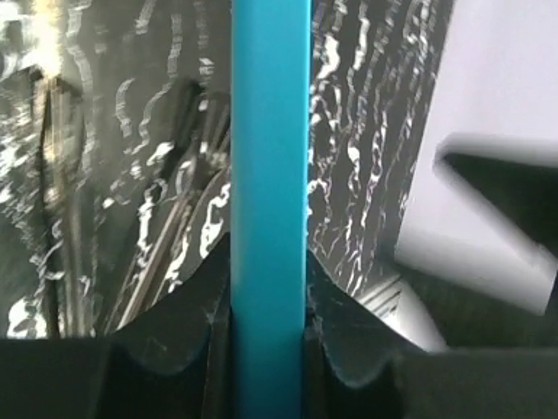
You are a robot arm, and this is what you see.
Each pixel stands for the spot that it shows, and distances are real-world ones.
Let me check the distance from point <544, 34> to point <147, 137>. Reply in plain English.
Estimated: 21.1 inches.
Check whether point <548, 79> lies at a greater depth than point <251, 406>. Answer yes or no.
yes
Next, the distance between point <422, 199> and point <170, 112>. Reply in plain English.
That's roughly 21.3 inches.
